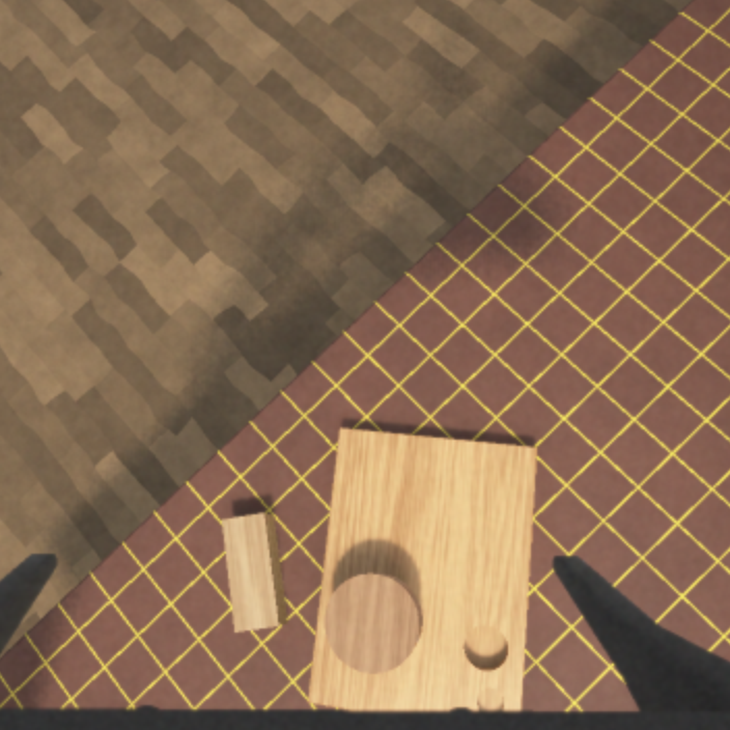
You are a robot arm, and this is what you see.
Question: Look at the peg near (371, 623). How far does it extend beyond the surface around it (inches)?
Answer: 1.5 in

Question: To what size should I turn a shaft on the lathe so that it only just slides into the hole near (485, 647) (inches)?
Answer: 1.0 in

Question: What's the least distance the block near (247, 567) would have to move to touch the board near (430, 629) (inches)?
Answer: 0.8 in

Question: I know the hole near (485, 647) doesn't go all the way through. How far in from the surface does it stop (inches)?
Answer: 0.6 in

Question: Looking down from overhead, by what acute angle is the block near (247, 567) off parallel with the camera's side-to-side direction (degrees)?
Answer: 81°

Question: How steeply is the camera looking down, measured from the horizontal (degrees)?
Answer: 75°

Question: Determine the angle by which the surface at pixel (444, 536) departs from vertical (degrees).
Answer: 90°

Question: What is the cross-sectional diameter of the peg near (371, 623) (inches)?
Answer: 2.0 in

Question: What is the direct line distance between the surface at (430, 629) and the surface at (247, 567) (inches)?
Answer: 4.4 in

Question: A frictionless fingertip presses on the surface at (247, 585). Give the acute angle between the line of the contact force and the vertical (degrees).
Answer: 0°

